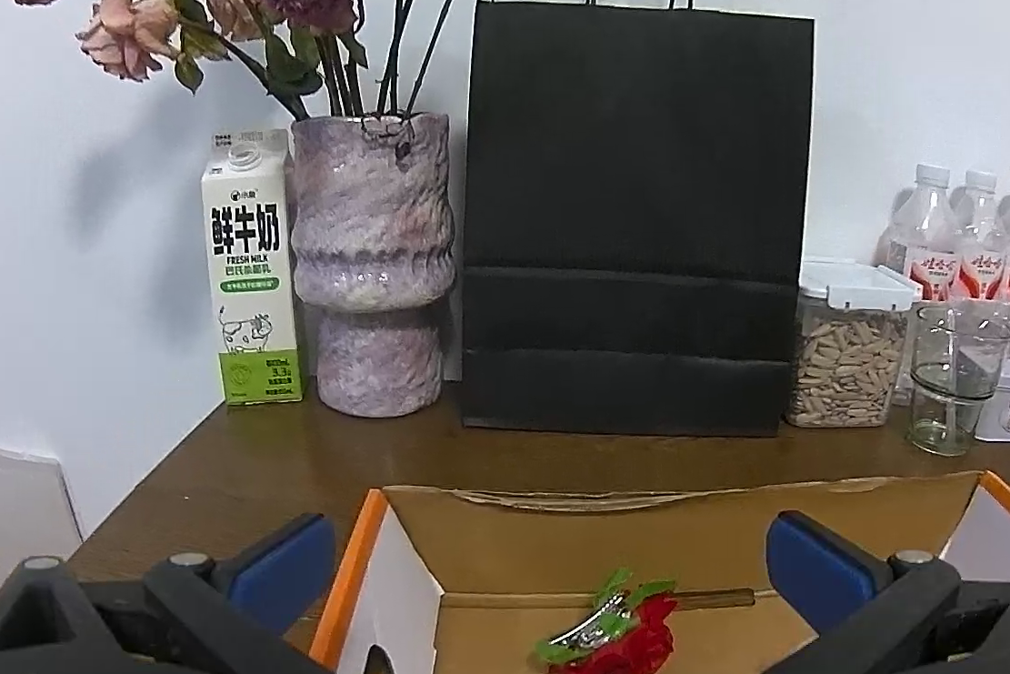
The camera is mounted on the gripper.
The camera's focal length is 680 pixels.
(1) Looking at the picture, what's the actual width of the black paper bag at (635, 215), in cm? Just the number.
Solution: 25.0
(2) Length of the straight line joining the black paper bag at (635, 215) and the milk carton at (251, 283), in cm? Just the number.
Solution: 31.4
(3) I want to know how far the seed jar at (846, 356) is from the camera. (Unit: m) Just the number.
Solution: 0.512
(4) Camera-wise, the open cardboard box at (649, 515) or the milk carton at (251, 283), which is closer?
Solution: open cardboard box
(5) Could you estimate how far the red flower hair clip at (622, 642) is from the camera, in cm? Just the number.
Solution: 26.0
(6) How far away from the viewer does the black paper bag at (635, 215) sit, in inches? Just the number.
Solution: 19.0
